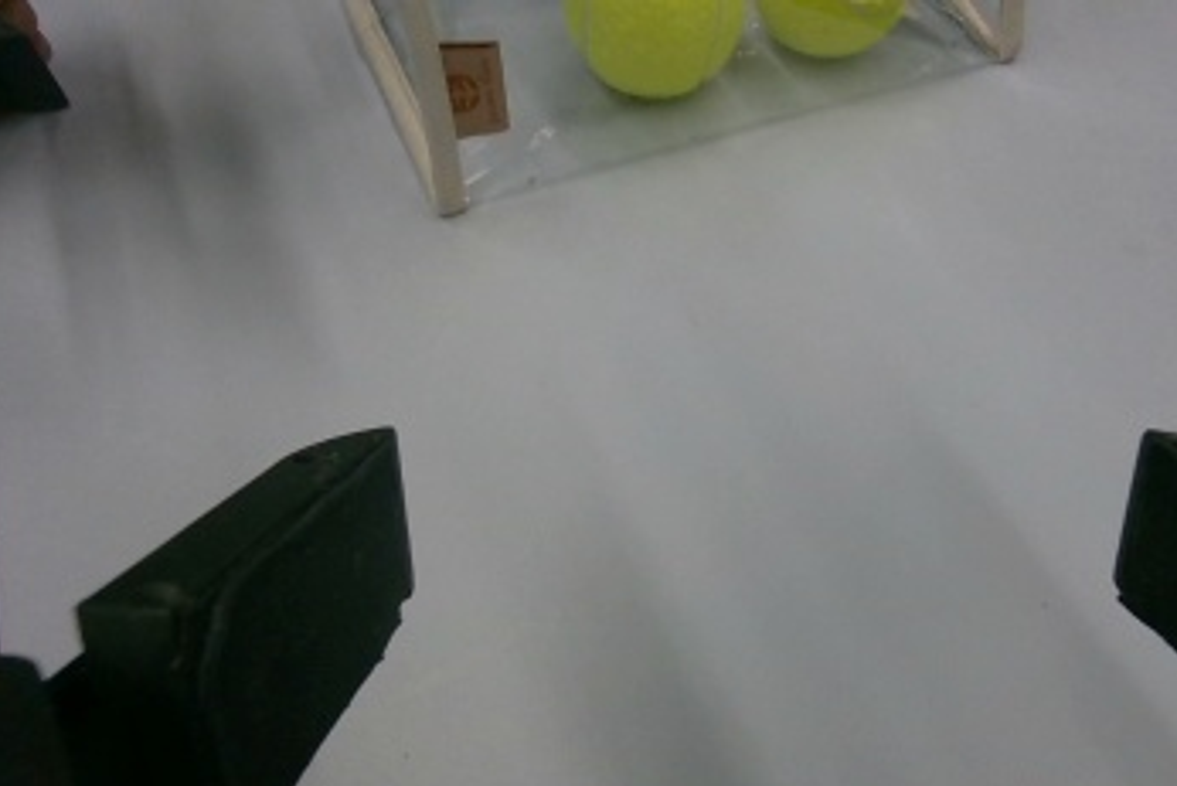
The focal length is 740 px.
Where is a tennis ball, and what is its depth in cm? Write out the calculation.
Location: (658, 42)
Opposite edges: (579, 49), (733, 49)
Span in the image = 733 - 579 = 154 px
Physical span: about 5.8 cm
Distance = focal length * physical span / span in the image = 740 * 5.8 / 154 = 27.9 cm
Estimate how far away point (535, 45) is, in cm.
31.1
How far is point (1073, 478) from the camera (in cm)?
21.5
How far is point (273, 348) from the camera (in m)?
0.228
